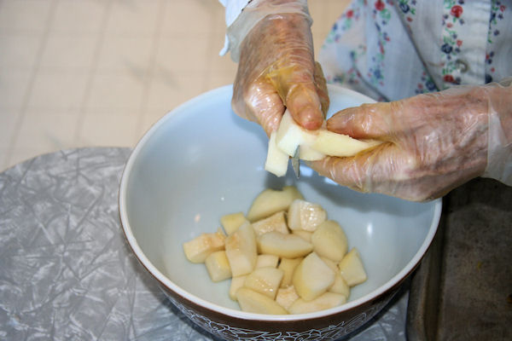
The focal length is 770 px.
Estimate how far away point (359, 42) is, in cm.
78.4
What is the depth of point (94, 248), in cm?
70.4
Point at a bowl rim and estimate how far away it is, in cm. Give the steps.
Location: (239, 312)
Opposite edges: (119, 192), (405, 276)
Span in pixels = √((405 − 119)² + (276 − 192)²) = 298 px
True span ≈ 21.6 cm
Depth = focal length × true span / span in pixels = 770 × 21.6 / 298 = 55.8 cm
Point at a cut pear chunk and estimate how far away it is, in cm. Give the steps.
Location: (340, 144)
Opposite edges: (313, 142), (380, 143)
Span in pixels = √((380 − 313)² + (143 − 142)²) = 67 px
True span ≈ 4.9 cm
Depth = focal length × true span / span in pixels = 770 × 4.9 / 67 = 56.3 cm
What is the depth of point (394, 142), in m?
0.562
